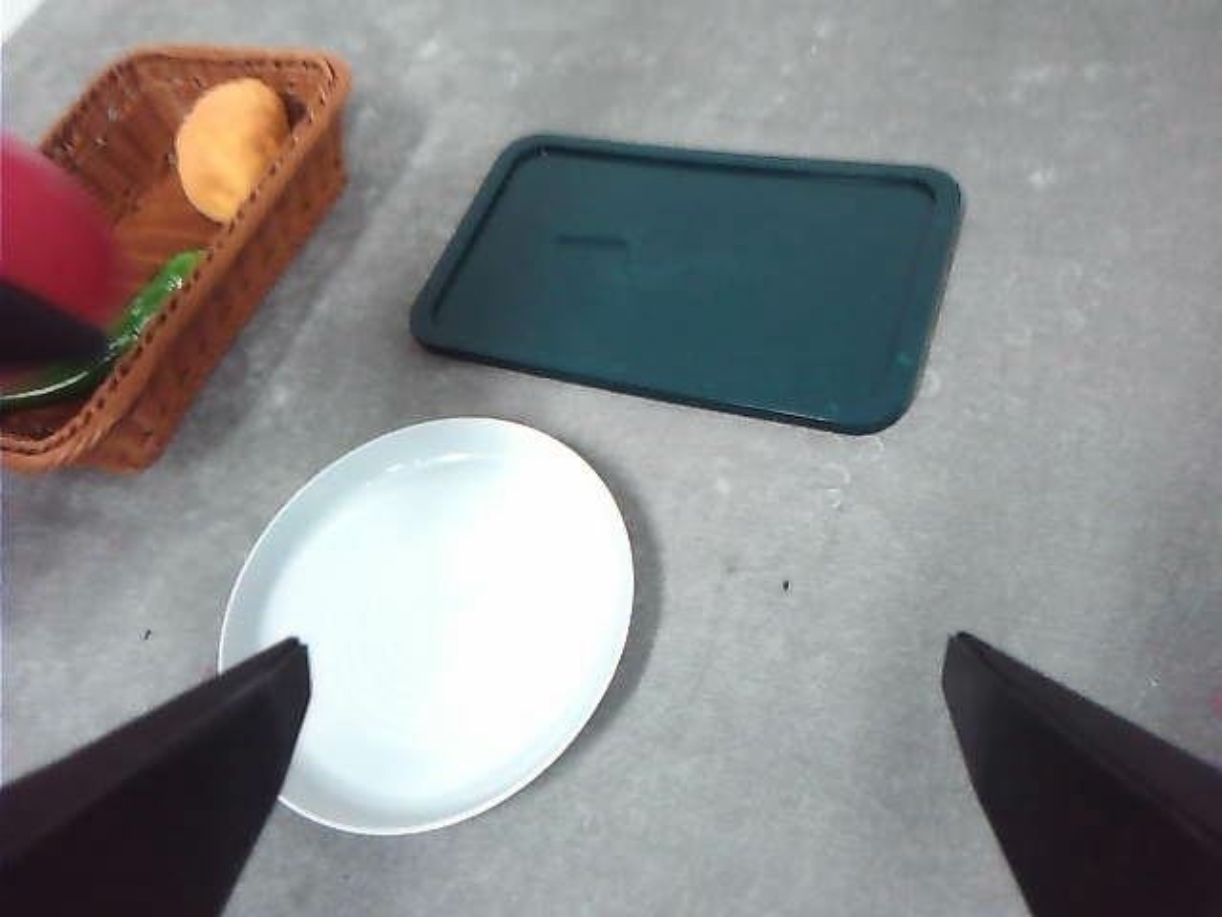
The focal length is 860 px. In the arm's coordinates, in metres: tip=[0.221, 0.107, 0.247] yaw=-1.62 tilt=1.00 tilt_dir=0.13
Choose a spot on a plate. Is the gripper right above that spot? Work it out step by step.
Plate: pixel (434, 614)
Spot straight below the gripper: (792, 900)
Offset right in the picture ~ -0.144 m
Offset up in the picture ~ 0.115 m
Picture right, in the arm's axes = (cos(yaw), sin(yaw)) = (cos(-1.62), sin(-1.62)) = (-0.049, -0.999)
Picture up, in the arm's axes = (-sin(yaw), cos(yaw)) = (0.999, -0.049)
Move = offset right * picture right + offset up * picture up = -0.144 * (-0.049, -0.999) + 0.115 * (0.999, -0.049) = (0.122, 0.138) m
Target = tip + move = (0.221, 0.107) + (0.122, 0.138) = (0.343, 0.245) m
Distance to move = sqrt(0.122**2 + 0.138**2) = 0.184 m
Lined up (within 0.02 m)? 0.184 >= 0.02, so no
